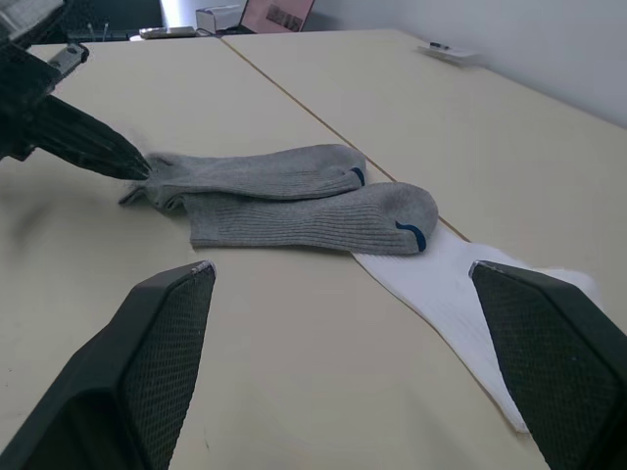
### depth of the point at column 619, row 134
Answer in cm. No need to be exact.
50 cm

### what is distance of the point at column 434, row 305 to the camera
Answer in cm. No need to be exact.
24 cm

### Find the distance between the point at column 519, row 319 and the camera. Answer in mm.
80 mm

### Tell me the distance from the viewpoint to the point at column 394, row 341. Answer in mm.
214 mm

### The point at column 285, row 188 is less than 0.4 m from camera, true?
yes

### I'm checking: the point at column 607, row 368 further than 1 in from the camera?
yes

